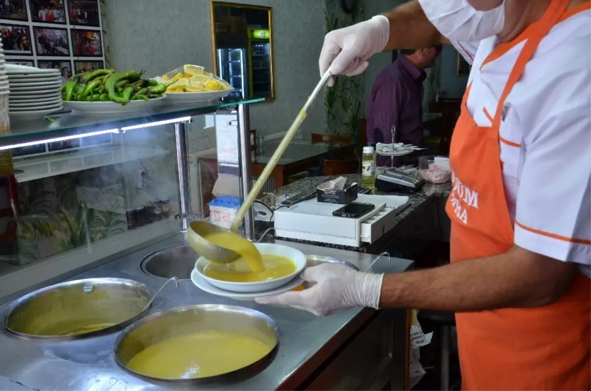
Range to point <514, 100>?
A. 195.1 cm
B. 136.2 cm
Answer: B
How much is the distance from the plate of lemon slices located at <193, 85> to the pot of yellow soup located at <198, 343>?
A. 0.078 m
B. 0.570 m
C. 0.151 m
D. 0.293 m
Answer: B
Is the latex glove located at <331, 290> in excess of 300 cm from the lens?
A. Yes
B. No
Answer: B
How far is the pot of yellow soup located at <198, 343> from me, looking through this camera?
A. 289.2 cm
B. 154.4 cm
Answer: B
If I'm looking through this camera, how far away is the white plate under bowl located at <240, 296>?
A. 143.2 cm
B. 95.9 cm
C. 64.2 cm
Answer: A
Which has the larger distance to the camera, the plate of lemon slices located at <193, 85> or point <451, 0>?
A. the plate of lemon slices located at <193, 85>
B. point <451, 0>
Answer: A
